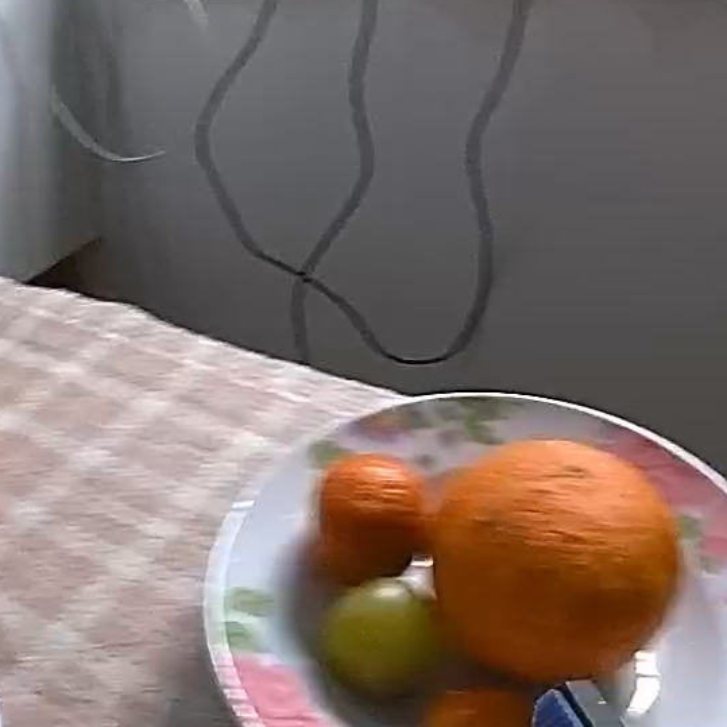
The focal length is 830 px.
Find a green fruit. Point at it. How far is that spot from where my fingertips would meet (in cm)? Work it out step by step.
Where the fingertips would meet: pixel (264, 695), depth ≈ 12.9 cm
Green fruit: pixel (375, 635), depth ≈ 21.5 cm
Ahead = object depth − fingertip depth = 21.5 − 12.9 = 8.6 cm
Right of the fingertips ≈ 3.0 cm
Down from the fingertips ≈ 0.8 cm
Straight-line distance = √(ahead² + right² + down²) = √(8.6² + 3.0² + 0.8²) = 9.1 cm
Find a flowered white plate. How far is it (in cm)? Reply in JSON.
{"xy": [720, 696], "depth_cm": 20.5}
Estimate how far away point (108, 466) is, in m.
0.322
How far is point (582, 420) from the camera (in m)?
0.281
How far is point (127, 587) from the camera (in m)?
0.274
